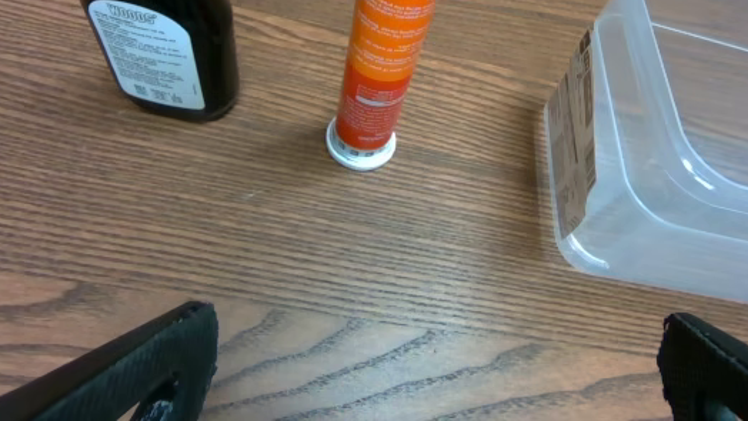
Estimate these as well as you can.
- Image up/down needed from the gripper axis for the printed label at (144, 40): up
- Image up/down needed from the gripper axis for the dark bottle: up
- L/R offset from the fingertips to the printed label at (144, 40) (millimetres; use signs: + is left): +108
- claw tip to the container at (735, 211) distance (millimetres): 113
- the dark bottle forward offset from the jaw tips along the gripper's pointing direction (millimetres): 95
- the printed label at (144, 40) distance along gripper axis (millimetres): 103
